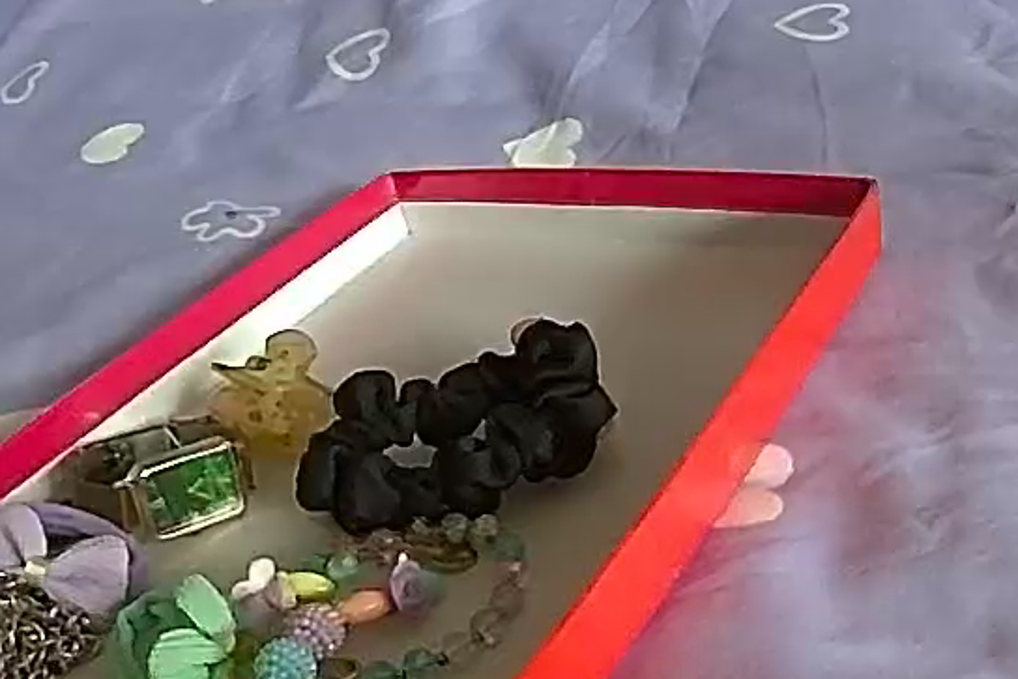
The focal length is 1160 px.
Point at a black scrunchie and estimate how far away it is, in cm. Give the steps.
Location: (517, 418)
Edge pixels: (299, 477), (603, 389)
Span in pixels = sqrt((603 - 299)^2 + (477 - 389)^2) = 316 px
True span ≈ 8.4 cm
Depth = focal length * true span / span in pixels = 1160 * 8.4 / 316 = 30.8 cm
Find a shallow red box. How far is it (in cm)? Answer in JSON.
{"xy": [713, 283], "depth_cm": 36.8}
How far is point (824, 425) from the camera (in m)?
0.294
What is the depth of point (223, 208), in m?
0.514
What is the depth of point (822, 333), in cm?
31.7
